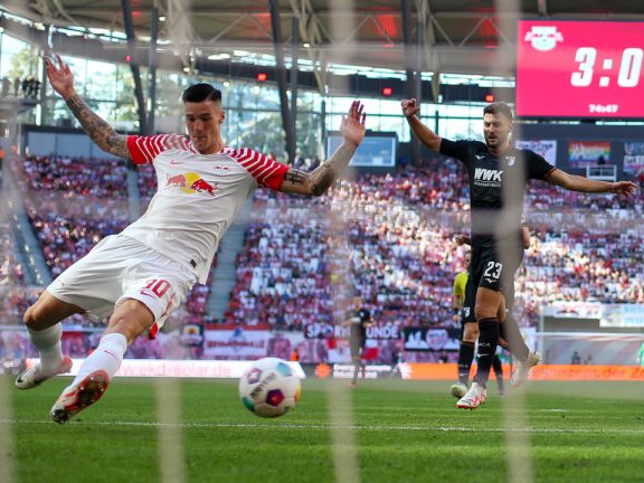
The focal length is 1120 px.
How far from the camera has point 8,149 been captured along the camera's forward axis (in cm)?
786

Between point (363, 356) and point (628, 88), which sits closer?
point (363, 356)

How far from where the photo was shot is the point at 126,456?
16.9 ft

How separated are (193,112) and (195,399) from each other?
577cm

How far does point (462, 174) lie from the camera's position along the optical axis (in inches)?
1307

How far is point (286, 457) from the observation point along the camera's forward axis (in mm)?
5238

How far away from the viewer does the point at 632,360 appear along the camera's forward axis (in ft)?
82.0

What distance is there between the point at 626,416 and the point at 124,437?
16.3 feet

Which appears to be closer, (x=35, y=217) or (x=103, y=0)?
(x=35, y=217)

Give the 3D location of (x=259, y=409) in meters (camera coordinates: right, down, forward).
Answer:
(-0.37, 0.99, 6.59)

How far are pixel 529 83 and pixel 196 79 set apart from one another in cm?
1117

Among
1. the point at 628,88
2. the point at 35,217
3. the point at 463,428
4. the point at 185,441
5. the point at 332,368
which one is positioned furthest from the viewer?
the point at 628,88

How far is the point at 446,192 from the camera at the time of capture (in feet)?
105

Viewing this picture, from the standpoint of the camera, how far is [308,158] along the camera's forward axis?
3959 centimetres

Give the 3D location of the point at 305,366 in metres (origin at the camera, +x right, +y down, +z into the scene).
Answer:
(-0.35, 2.72, 24.44)

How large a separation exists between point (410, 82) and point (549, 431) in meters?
24.8

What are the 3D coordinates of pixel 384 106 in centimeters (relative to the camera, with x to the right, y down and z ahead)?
(237, -514, 4266)

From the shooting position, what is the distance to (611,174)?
3457cm

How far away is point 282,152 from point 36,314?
33676 mm

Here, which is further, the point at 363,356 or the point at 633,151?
the point at 633,151

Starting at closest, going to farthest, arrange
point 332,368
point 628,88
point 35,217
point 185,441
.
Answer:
point 185,441, point 35,217, point 332,368, point 628,88

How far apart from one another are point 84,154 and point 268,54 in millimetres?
7427

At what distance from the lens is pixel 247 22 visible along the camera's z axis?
37.2m
